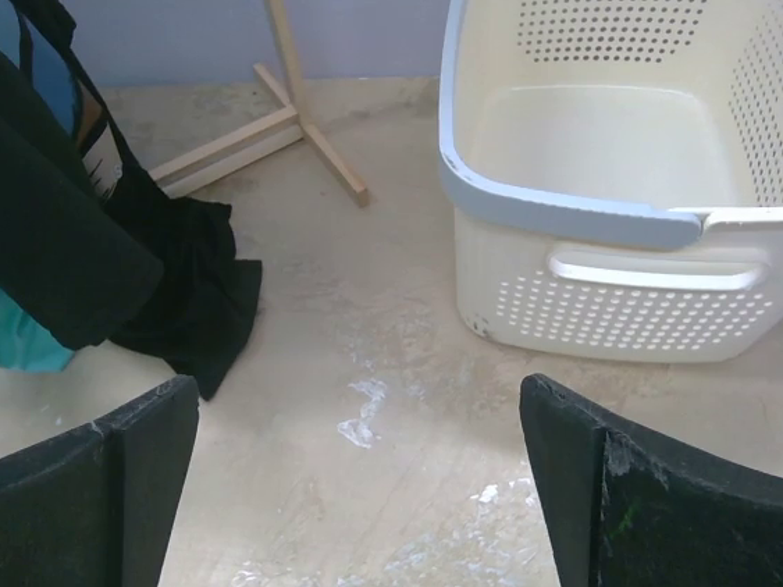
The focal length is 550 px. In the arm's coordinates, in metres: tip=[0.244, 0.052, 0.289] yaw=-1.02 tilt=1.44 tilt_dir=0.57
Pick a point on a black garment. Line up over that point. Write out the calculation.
Black garment: pixel (24, 216)
Spot straight below the gripper: (418, 554)
Gap right in the picture: about -0.179 m
Gap up in the picture: about 0.127 m
Picture right, in the arm's axes = (cos(yaw), sin(yaw)) = (cos(-1.02), sin(-1.02)) = (0.523, -0.852)
Picture up, in the arm's axes = (-sin(yaw), cos(yaw)) = (0.852, 0.523)
Move = gap right * picture right + gap up * picture up = -0.179 * (0.523, -0.852) + 0.127 * (0.852, 0.523) = (0.015, 0.219) m
New position = tip + move = (0.244, 0.052) + (0.015, 0.219) = (0.259, 0.271) m
Distance to move = sqrt(0.015^2 + 0.219^2) = 0.220 m
Lined up before moving (within 0.02 m)? 0.220 >= 0.02, so no
